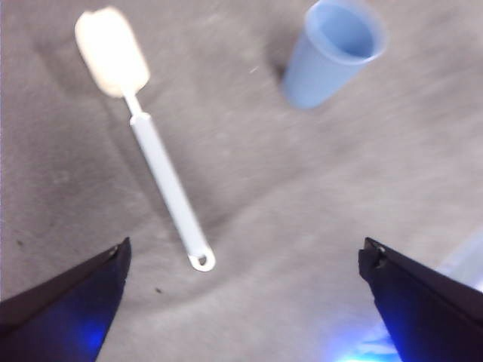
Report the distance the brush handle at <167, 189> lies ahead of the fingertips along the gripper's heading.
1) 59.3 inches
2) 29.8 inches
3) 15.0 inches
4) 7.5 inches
4)
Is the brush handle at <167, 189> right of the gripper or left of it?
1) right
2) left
2)
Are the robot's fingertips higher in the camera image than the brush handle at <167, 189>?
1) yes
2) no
2)
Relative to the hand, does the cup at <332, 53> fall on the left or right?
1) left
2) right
2)
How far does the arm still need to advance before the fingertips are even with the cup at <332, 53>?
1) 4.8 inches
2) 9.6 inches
2)
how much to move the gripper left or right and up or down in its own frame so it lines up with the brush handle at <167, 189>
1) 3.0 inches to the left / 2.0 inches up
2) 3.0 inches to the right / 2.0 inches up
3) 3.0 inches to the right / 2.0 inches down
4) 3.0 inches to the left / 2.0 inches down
4)
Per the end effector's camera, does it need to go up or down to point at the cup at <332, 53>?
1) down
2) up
2)
